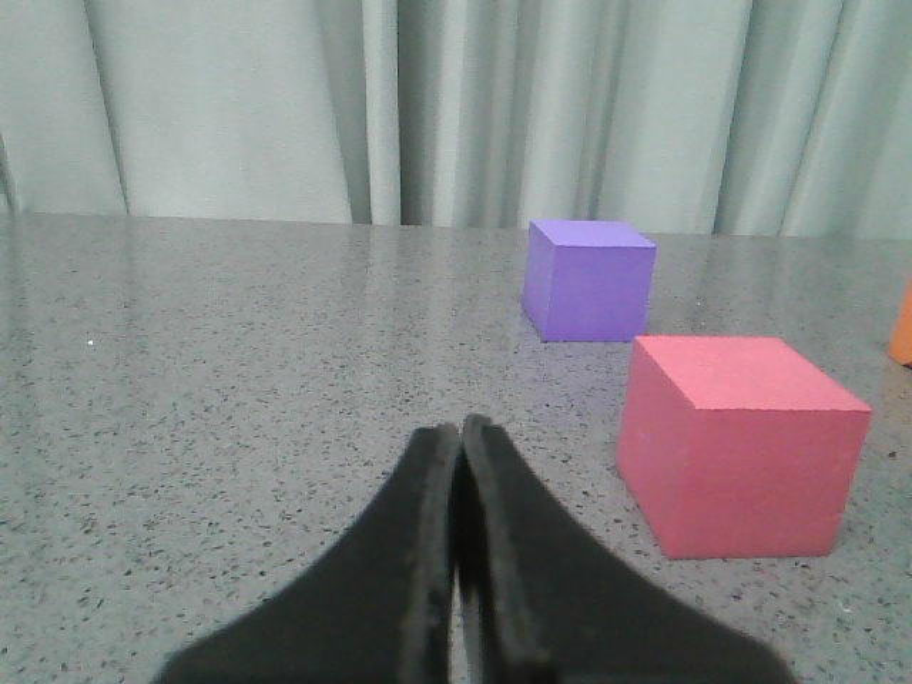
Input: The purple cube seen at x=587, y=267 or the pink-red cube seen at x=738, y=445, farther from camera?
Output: the purple cube
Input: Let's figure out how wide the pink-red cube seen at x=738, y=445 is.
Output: 0.087 m
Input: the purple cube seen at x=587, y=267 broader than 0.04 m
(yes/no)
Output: yes
